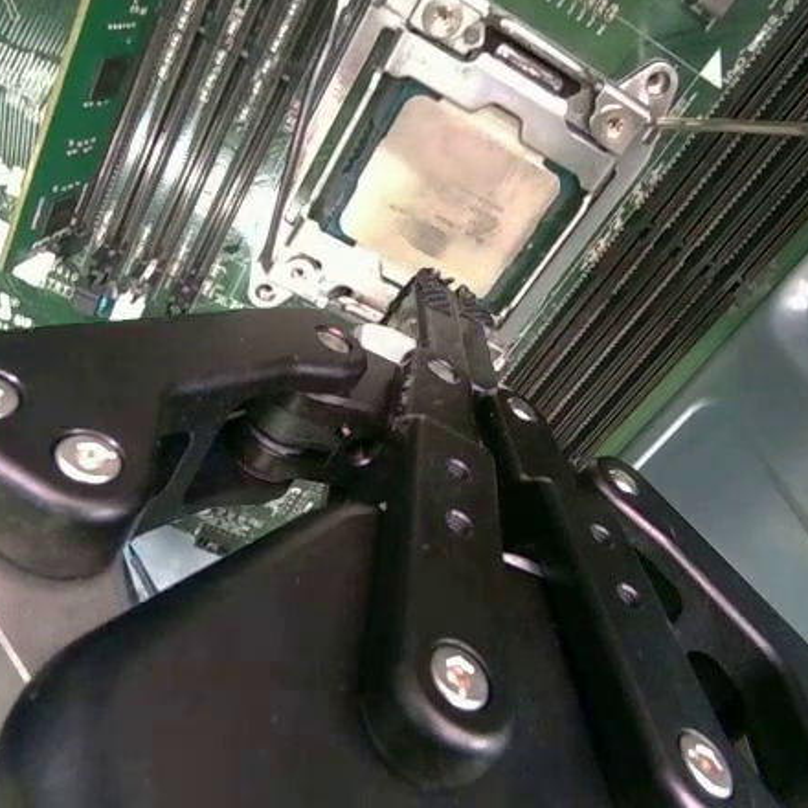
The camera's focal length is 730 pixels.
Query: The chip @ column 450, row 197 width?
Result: Best guess: 43 mm.
